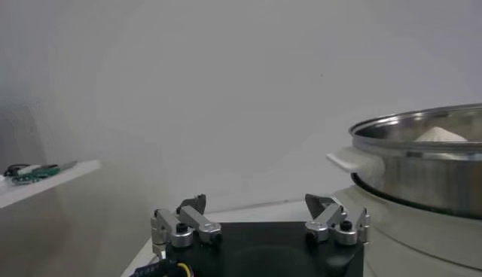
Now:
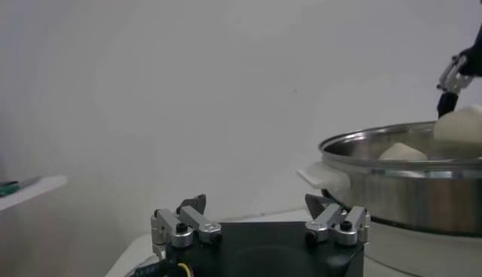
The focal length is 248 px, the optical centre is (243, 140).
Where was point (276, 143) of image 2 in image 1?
[302, 129]
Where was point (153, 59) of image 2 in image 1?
[178, 45]
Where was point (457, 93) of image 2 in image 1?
out of view
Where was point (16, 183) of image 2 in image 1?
[57, 166]
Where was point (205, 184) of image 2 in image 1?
[230, 169]
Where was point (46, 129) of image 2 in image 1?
[80, 116]
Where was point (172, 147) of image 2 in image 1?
[197, 133]
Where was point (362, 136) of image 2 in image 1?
[396, 120]
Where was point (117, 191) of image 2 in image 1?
[146, 175]
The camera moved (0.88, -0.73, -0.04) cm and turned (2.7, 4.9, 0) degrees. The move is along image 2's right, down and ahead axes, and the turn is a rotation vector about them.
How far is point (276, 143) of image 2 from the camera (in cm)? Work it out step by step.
In image 1: (302, 129)
Lens distortion: small
Corrected for the turn = (302, 129) rotated by (-2.7, -4.9, 0) degrees = (280, 141)
Parallax in x = 280 - 276 = 4 px, too small to triangulate
Depth by eye ≈ 66.3 cm
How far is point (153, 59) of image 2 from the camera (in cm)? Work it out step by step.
In image 1: (178, 45)
Lens distortion: small
Corrected for the turn = (178, 45) rotated by (-2.7, -4.9, 0) degrees = (156, 56)
Parallax in x = 156 - 153 = 3 px, too small to triangulate
Depth by eye ≈ 61.6 cm
